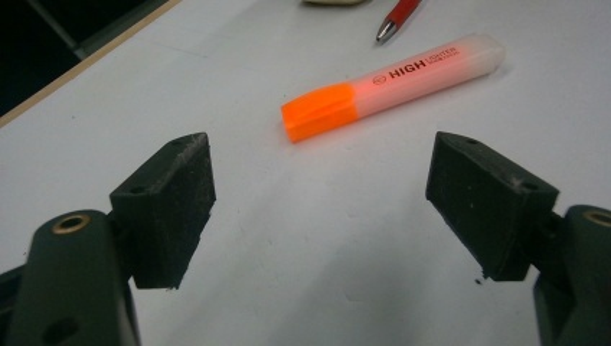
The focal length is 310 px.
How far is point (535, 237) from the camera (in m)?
0.074
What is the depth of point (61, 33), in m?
1.263
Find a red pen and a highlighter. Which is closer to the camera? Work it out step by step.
Red pen: pixel (382, 36), depth: about 20.8 cm
Highlighter: pixel (467, 58), depth: about 16.1 cm
Comparison: 16.1 < 20.8
Closer to the camera: highlighter
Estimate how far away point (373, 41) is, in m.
0.217
